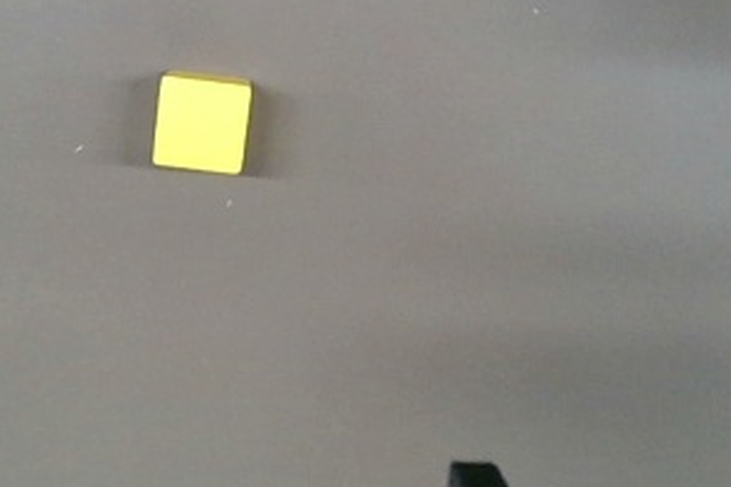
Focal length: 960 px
Q: Can you tell whether the smooth yellow block is broader than 6cm? (Y/N)
A: N
